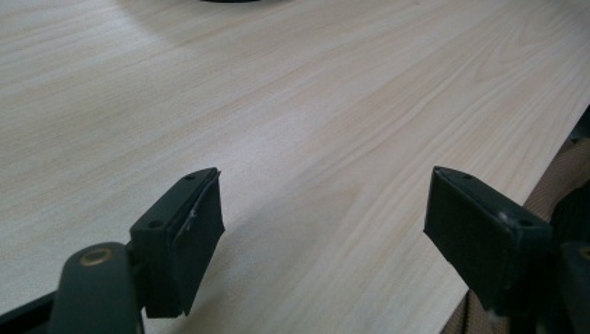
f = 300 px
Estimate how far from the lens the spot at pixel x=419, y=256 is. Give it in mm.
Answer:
144 mm
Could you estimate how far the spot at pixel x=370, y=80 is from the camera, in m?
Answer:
0.189 m
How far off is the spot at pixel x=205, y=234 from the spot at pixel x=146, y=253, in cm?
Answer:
2.0 cm
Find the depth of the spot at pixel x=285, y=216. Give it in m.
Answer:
0.138 m
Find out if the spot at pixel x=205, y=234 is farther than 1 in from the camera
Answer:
yep
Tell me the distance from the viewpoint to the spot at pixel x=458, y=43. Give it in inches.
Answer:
9.1 in
